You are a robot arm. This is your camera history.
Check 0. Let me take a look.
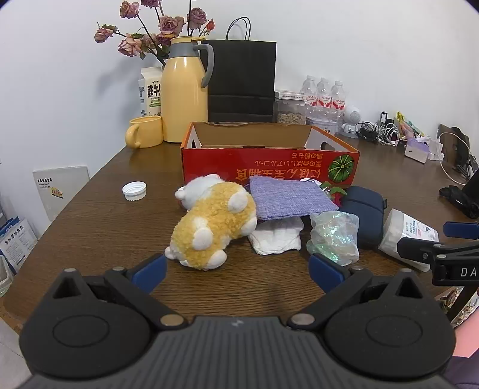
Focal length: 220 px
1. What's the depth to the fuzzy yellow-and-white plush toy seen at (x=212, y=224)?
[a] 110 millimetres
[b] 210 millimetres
[b]
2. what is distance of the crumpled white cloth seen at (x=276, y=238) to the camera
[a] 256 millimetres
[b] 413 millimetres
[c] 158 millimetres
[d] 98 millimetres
[a]
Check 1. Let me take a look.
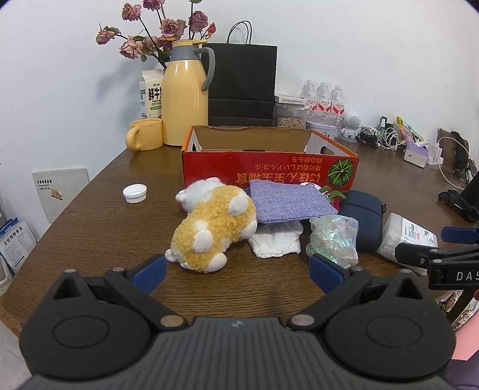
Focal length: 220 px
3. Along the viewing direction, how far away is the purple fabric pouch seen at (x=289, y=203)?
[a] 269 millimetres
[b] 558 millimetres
[a]
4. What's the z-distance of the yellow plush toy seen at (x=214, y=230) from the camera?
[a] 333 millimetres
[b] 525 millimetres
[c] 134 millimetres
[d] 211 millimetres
[d]
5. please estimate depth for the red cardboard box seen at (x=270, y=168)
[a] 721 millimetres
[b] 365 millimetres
[b]
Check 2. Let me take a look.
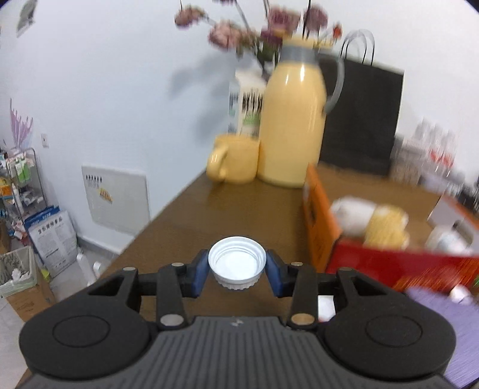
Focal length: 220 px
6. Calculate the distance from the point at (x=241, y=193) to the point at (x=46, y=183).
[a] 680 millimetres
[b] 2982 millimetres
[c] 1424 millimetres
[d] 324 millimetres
[c]
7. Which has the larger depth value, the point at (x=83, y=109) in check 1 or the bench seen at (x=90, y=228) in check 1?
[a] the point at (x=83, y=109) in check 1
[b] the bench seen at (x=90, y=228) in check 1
[a]
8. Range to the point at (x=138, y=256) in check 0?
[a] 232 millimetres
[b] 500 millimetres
[a]
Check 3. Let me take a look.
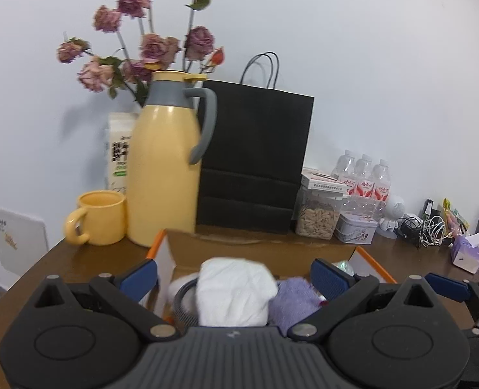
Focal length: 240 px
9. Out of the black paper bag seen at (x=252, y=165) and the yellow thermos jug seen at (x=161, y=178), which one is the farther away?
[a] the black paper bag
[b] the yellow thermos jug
[a]
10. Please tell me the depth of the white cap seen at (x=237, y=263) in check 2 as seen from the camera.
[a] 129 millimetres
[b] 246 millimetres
[a]
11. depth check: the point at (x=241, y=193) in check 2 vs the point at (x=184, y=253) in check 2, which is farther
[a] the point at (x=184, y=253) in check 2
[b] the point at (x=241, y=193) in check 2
[b]
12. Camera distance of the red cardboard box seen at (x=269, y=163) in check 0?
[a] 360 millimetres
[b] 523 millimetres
[a]
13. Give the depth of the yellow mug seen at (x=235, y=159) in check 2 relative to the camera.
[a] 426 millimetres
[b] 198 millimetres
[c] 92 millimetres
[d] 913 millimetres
[a]
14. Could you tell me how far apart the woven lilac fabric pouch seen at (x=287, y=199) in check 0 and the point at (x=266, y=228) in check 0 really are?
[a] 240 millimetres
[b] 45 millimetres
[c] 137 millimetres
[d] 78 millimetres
[b]
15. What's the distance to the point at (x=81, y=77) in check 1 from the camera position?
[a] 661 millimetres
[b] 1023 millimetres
[a]
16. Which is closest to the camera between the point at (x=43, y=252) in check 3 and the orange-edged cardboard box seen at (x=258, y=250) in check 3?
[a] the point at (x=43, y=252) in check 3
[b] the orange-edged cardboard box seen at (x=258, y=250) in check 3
[b]
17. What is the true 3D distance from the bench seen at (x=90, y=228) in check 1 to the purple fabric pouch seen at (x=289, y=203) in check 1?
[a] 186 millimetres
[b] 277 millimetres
[b]
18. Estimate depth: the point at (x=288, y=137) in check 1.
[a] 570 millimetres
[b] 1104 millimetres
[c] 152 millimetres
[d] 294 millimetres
[a]
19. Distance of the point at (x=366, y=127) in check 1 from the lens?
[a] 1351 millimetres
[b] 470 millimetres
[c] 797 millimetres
[c]
